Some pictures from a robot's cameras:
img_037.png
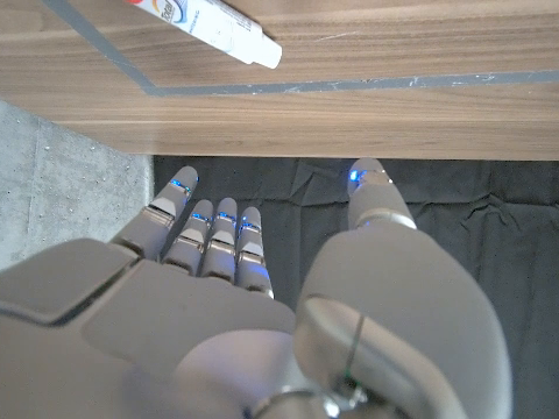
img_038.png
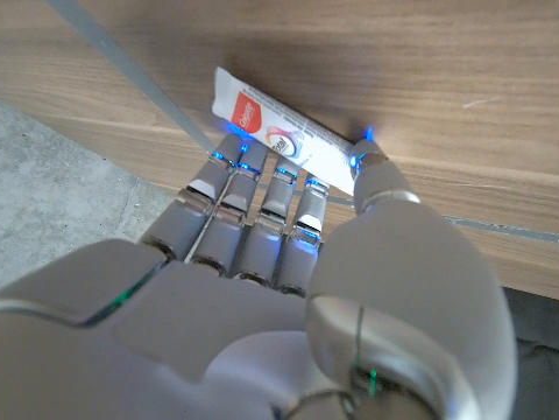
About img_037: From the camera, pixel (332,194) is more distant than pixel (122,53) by 37.3 cm.
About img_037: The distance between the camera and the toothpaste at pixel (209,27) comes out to 16.8 cm.
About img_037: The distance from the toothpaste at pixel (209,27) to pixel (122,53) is 11.0 cm.
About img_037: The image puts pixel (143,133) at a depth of 42.0 cm.
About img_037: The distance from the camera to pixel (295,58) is 22.5 cm.
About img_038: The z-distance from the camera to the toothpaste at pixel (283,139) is 12.8 cm.
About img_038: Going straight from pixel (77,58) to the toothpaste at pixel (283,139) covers 13.1 cm.
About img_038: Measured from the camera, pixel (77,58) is 16.0 cm away.
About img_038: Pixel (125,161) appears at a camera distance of 35.7 cm.
